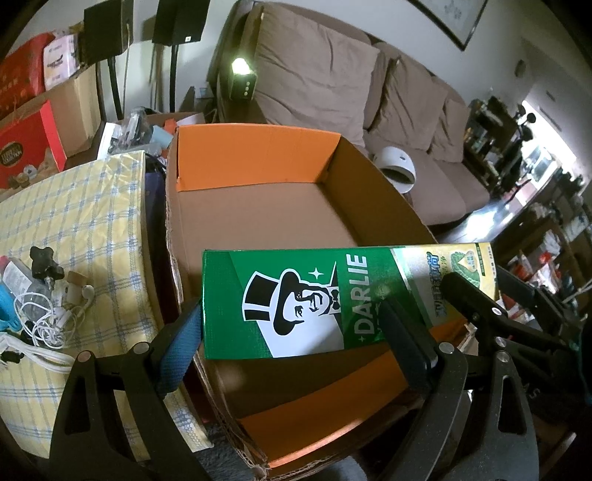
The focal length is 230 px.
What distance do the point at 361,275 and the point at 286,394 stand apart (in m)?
0.137

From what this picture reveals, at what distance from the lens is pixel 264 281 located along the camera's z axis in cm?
10.9

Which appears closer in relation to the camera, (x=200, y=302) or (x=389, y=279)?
(x=200, y=302)

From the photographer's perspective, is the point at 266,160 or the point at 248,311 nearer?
the point at 248,311

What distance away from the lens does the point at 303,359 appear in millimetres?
193

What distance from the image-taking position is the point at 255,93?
0.637 meters

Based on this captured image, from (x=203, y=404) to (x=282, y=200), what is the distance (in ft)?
0.874

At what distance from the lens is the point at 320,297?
0.363 ft

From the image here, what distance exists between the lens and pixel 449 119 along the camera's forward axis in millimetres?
1104

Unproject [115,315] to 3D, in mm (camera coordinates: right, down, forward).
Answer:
(-167, 73, 155)

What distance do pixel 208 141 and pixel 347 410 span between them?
11.18 inches

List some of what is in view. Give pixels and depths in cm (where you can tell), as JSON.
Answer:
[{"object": "open cardboard box", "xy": [252, 158], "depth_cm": 28.0}, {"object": "table", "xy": [74, 207]}, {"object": "toothpaste carton", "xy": [259, 281], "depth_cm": 10.8}]

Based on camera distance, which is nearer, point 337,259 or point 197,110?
point 337,259

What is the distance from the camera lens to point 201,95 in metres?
0.672

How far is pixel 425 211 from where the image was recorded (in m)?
0.832

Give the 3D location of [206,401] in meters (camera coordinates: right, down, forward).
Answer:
(-0.075, 0.141, 0.148)

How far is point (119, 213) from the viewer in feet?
0.703

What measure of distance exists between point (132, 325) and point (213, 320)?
0.429ft
